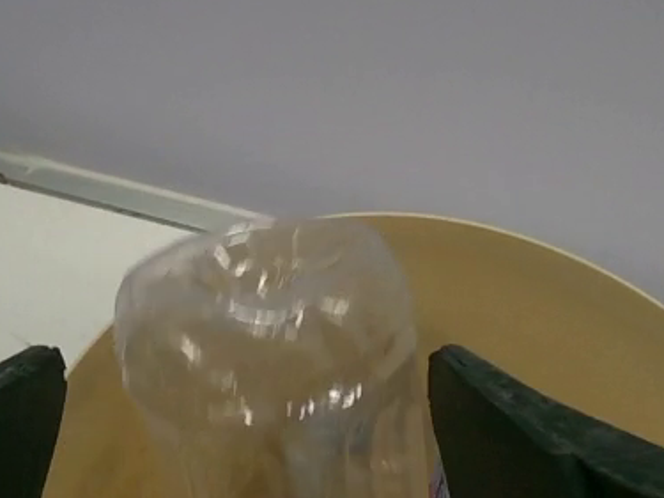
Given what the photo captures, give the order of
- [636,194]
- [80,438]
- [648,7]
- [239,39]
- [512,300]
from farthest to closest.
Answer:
[636,194]
[239,39]
[648,7]
[512,300]
[80,438]

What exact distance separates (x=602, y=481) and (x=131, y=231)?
507 millimetres

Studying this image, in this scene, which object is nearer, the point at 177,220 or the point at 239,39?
the point at 239,39

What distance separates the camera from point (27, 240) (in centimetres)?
52.0

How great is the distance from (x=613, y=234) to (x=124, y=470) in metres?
0.42

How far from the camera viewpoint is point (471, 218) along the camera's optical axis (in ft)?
1.79

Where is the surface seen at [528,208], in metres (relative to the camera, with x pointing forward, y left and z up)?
(0.530, -0.145, 0.029)

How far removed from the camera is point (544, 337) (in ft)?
0.87

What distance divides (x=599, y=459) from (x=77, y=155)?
55.3 cm

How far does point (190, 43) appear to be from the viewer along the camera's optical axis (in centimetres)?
47.7

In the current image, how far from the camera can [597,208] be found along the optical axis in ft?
1.71

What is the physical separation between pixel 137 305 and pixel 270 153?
337 millimetres

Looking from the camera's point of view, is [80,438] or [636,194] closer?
[80,438]

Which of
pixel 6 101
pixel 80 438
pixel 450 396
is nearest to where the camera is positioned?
pixel 450 396

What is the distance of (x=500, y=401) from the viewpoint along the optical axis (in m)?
0.11

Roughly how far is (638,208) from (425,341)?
29.1 centimetres

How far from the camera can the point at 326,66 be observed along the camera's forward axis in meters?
0.47

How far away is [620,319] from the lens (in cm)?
24.4

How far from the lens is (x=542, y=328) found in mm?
264

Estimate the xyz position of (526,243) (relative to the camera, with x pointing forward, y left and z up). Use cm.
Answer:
(25.1, -6.8, 0.2)

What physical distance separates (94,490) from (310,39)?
33.4 cm

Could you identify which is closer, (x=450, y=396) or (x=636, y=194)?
(x=450, y=396)

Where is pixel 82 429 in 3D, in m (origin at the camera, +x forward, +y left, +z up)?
(0.196, 0.074, -0.053)
